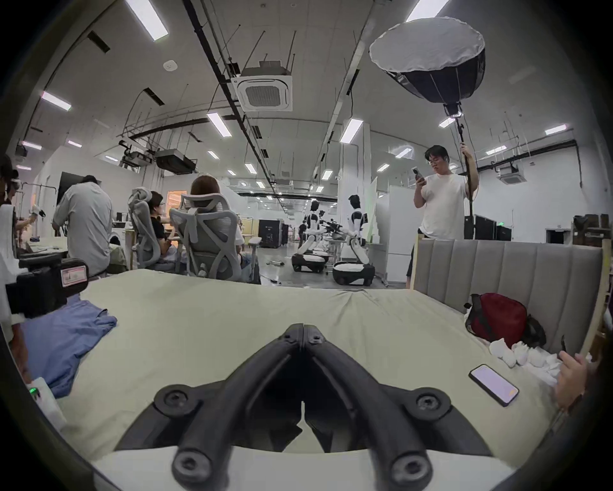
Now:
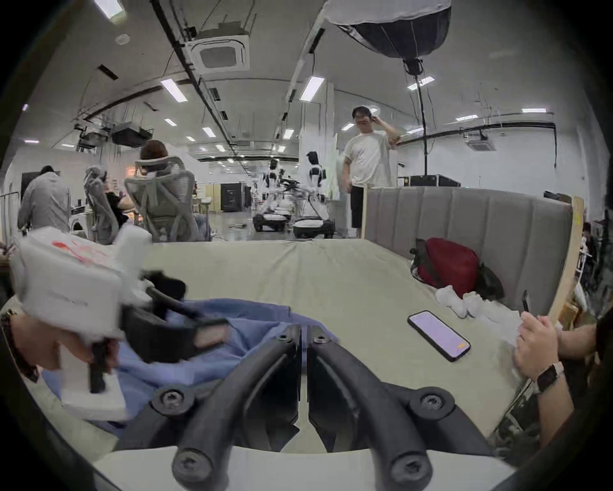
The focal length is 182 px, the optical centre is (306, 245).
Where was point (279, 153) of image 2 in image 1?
[317, 193]
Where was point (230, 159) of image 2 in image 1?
[269, 196]
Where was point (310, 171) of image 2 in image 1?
[352, 214]
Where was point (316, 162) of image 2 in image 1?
[358, 206]
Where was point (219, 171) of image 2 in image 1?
[256, 206]
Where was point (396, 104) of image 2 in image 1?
[427, 143]
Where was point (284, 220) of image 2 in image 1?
[323, 261]
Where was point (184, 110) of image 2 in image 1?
[227, 144]
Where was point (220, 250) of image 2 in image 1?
[275, 296]
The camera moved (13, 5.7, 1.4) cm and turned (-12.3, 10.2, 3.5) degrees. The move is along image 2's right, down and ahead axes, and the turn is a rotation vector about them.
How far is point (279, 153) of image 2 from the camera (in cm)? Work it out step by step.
Match in image 1: (317, 193)
Lens distortion: too large to triangulate
Depth by eye ~ 745.8 cm
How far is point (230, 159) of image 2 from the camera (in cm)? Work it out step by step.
Match in image 1: (269, 196)
Lens distortion: too large to triangulate
Depth by eye ~ 692.7 cm
